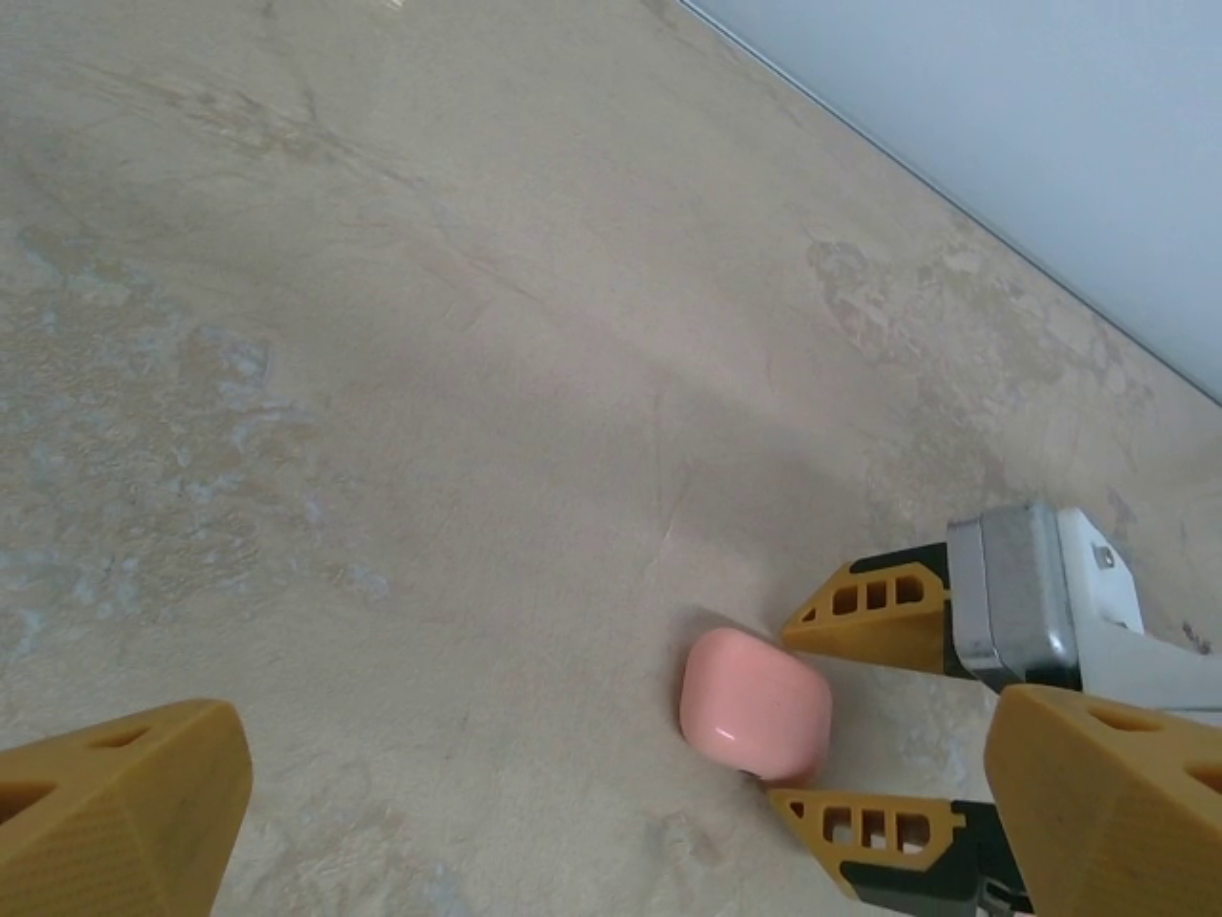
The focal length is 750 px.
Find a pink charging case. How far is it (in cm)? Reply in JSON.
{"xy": [753, 705], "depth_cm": 25.0}
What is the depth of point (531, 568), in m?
0.25
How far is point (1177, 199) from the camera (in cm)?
61.8
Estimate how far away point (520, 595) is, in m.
0.24
